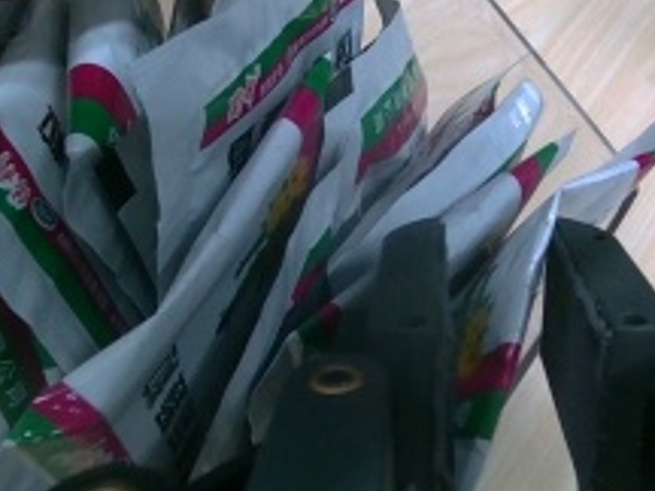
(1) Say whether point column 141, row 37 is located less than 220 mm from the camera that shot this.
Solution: yep
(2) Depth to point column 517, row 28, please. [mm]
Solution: ~318 mm
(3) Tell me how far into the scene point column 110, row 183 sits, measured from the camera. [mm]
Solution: ~101 mm
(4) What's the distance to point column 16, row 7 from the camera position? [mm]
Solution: ~105 mm
